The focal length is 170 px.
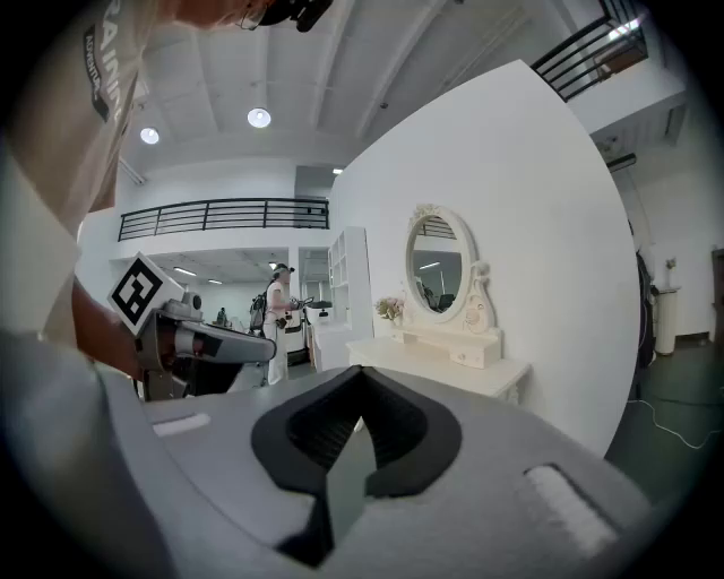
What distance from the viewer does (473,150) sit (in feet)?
1.994

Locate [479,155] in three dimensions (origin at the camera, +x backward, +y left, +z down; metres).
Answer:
(-0.590, -0.545, -0.605)

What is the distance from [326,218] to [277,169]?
2.045 m

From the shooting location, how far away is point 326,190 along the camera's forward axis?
4.287 m

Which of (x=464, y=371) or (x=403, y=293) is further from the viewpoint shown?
(x=403, y=293)

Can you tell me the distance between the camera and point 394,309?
4.186 ft

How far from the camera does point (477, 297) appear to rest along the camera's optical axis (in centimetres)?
67.0

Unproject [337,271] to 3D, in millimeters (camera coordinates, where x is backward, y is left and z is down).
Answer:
(-2181, 315, -170)

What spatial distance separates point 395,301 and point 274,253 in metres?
3.543

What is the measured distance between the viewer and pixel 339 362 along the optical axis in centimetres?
165.5

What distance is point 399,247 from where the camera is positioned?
1.256 meters

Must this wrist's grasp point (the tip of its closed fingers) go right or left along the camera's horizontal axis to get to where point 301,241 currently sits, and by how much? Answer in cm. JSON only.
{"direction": "left", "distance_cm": 129.8}

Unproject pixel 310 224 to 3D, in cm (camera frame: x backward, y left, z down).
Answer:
(-376.4, 119.9, -141.3)

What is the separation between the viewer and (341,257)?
1995 millimetres

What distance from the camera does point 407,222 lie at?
44.99 inches

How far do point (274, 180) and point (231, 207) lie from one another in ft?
4.285

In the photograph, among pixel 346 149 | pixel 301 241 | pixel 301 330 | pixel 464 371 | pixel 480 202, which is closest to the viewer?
pixel 464 371

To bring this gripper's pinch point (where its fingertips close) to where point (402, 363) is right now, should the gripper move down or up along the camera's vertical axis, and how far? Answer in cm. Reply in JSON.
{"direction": "down", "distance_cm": 30.4}

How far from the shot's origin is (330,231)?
360.3 cm

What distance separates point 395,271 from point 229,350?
50.06 inches

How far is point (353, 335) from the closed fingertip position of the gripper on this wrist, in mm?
1694

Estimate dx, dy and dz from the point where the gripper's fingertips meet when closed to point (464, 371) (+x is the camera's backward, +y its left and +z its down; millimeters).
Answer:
(-441, -391, 272)

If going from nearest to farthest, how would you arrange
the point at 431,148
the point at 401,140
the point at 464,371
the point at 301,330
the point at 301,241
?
the point at 464,371, the point at 431,148, the point at 401,140, the point at 301,330, the point at 301,241

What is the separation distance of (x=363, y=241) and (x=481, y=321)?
147.8 cm

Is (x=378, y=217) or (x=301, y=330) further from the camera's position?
(x=301, y=330)

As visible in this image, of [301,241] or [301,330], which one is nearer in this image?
[301,330]

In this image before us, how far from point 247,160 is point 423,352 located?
18.329ft
